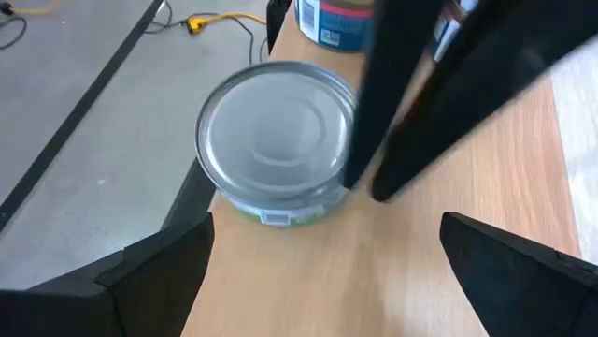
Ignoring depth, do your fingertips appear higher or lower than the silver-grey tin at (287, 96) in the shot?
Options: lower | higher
lower
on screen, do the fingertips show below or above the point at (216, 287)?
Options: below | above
above
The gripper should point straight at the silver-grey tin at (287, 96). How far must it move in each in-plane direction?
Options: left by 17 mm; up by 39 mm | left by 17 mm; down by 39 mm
left by 17 mm; up by 39 mm
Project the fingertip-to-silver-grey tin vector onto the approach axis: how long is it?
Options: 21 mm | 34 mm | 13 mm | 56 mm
56 mm
